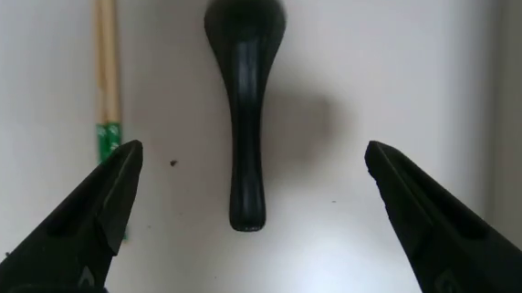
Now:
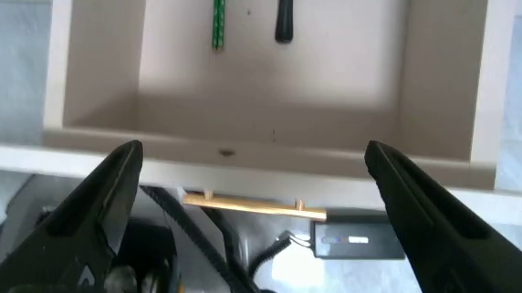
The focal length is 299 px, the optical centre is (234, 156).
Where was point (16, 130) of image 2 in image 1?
out of view
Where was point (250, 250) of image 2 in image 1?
out of view
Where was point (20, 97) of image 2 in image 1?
out of view
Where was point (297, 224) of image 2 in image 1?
out of view
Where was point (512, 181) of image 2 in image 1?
out of view
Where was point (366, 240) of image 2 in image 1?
out of view
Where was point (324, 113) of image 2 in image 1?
out of view
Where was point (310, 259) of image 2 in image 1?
out of view
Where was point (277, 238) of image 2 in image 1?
out of view
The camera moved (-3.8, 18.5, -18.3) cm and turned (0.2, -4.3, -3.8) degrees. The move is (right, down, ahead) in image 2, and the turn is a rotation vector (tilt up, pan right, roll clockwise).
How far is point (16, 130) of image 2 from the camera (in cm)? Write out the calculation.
Match in image 1: out of view, so can't triangulate
Estimated depth ≈ 84.6 cm
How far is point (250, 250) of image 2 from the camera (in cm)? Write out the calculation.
Match in image 1: out of view, so can't triangulate
Estimated depth ≈ 75.7 cm
